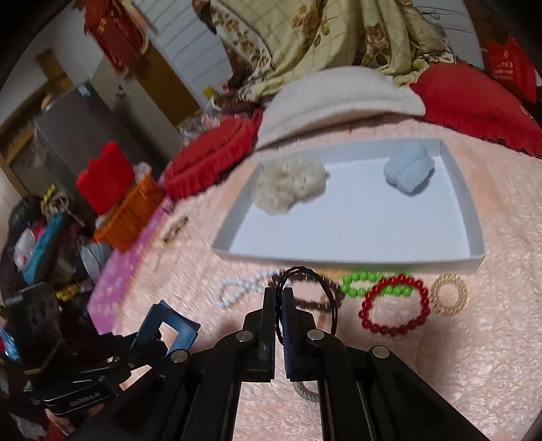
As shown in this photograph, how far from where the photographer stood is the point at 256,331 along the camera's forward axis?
0.273 feet

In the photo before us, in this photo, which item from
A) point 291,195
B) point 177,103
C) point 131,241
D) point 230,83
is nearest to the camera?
point 291,195

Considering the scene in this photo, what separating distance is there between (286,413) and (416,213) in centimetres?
25.7

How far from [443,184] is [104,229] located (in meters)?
0.82

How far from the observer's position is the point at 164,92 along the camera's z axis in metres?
1.05

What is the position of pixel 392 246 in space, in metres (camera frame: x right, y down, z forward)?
(0.128, 0.006, 0.199)

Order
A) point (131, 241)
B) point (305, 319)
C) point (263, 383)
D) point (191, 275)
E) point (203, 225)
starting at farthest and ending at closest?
point (131, 241), point (203, 225), point (191, 275), point (263, 383), point (305, 319)

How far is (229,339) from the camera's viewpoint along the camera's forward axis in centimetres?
7.5

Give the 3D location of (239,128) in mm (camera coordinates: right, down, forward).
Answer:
(-86, -289, 480)

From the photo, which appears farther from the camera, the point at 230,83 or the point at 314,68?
the point at 230,83

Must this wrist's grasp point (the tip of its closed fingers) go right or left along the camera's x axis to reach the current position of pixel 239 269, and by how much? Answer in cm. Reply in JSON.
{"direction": "left", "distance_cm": 4.8}

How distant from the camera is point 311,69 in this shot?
24.65 inches

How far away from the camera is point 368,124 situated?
36.4 centimetres

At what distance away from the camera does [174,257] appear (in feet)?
1.28

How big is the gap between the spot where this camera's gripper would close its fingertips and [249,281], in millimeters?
140

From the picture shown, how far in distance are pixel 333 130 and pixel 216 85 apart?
104.7cm

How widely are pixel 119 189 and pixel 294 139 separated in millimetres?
573

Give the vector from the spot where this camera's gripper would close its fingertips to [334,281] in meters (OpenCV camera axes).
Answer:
(0.063, 0.006, 0.081)

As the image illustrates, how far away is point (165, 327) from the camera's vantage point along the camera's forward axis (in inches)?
11.23

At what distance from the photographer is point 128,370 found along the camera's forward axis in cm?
11.5

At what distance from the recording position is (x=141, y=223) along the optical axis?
614 mm

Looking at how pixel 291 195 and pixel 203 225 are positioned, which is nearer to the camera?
pixel 291 195

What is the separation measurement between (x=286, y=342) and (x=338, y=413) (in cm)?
4.0

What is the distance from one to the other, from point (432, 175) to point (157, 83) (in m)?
1.64

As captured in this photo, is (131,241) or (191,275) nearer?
(191,275)

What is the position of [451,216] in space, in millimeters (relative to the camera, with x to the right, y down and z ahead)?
(207, -28, 177)

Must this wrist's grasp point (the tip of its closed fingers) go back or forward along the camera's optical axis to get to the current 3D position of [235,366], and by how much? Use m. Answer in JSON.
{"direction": "back", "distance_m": 0.066}
